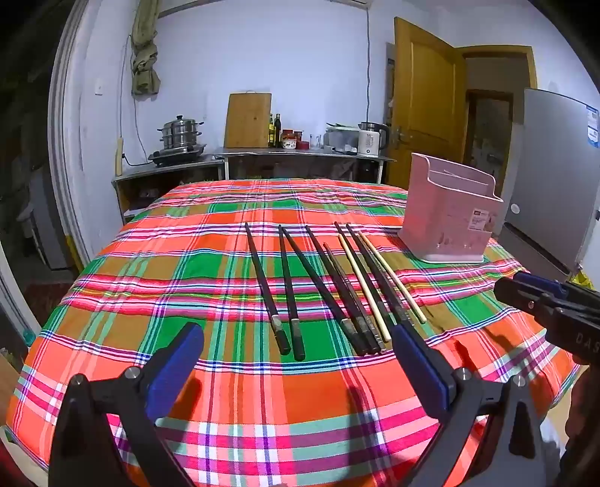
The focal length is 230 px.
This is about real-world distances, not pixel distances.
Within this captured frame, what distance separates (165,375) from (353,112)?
197.5 centimetres

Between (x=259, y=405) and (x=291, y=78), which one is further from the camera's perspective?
(x=291, y=78)

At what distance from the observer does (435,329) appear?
180mm

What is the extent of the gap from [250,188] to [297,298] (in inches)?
16.84

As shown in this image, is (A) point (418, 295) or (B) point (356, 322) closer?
(B) point (356, 322)

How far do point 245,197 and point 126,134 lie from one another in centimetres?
133.2

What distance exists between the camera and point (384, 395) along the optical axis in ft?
0.423

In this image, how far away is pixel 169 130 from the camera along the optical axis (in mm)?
1100

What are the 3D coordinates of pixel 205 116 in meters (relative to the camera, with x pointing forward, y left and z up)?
(1.356, 0.658, 1.025)

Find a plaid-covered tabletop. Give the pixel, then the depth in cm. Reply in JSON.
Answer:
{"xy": [240, 393], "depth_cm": 13.1}

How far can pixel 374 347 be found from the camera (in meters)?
0.166

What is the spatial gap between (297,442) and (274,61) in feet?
6.321

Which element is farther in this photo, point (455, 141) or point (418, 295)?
point (455, 141)

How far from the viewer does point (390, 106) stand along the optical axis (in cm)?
134.7

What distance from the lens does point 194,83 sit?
3.922 ft

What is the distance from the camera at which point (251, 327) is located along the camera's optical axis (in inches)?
7.34

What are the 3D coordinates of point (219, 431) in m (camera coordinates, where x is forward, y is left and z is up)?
(0.104, 0.046, -0.104)

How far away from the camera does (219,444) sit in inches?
3.79
